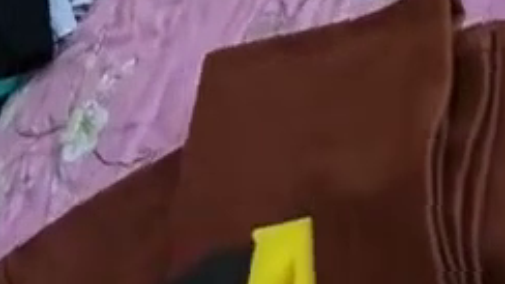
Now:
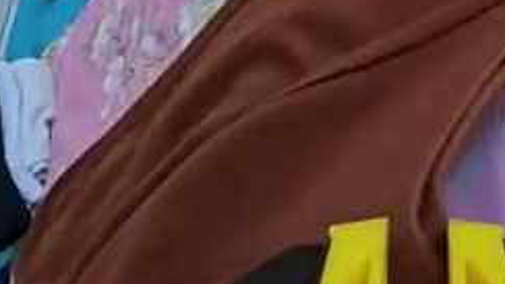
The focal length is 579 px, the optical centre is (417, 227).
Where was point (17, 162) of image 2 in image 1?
out of view
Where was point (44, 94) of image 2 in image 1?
out of view
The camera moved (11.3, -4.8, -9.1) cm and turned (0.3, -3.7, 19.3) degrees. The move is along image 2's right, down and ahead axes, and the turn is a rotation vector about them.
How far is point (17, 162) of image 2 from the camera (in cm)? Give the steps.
In image 1: out of view, so can't triangulate
Depth by eye: about 80.7 cm
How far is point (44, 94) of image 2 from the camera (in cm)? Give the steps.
In image 1: out of view, so can't triangulate
Depth by eye: about 88.1 cm
